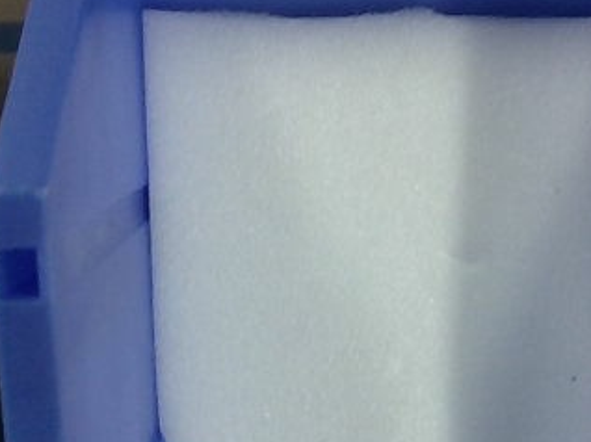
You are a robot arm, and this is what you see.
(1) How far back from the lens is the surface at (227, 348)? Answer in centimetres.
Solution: 27.9 centimetres
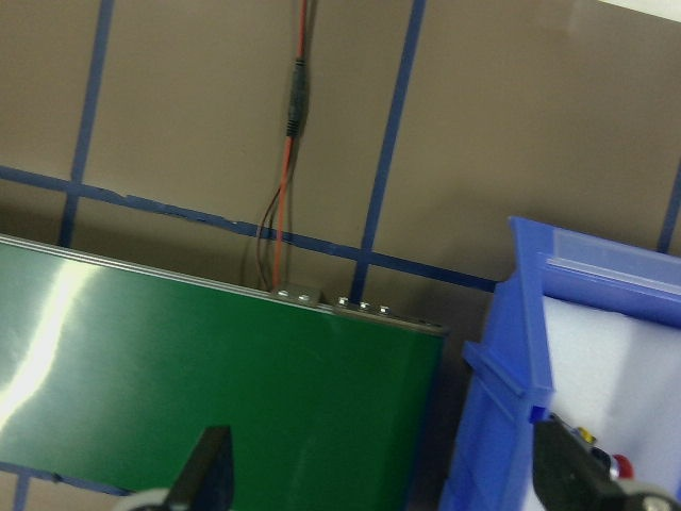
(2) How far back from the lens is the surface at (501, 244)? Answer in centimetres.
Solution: 40.1 centimetres
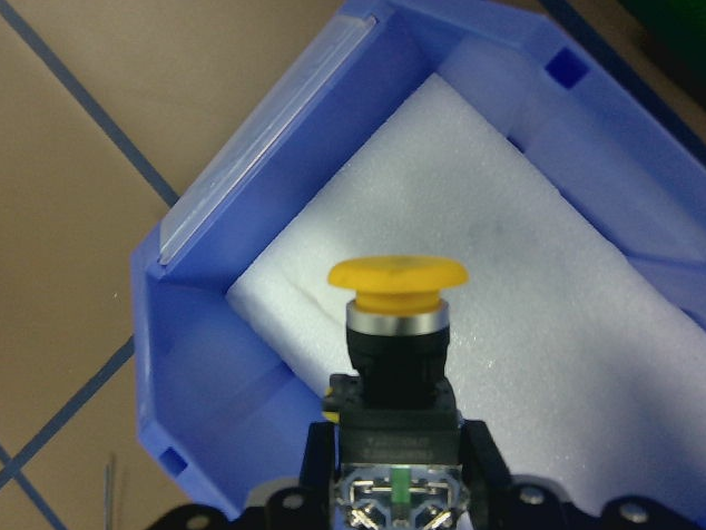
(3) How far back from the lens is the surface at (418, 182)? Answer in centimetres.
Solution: 26.9 centimetres
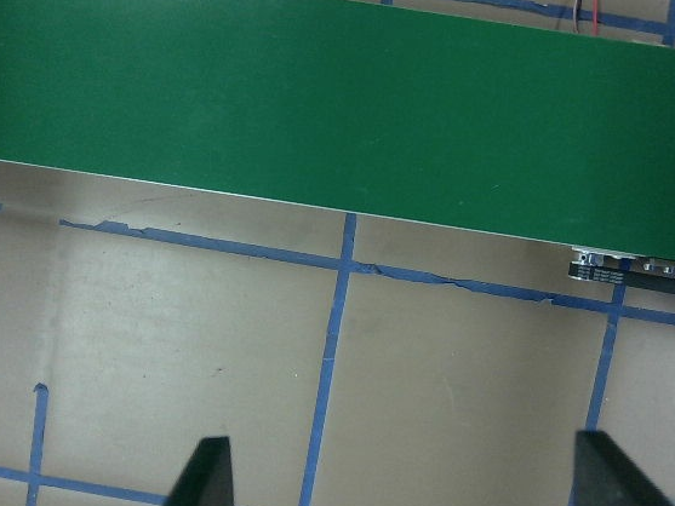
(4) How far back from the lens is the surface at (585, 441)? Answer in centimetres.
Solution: 13.7 centimetres
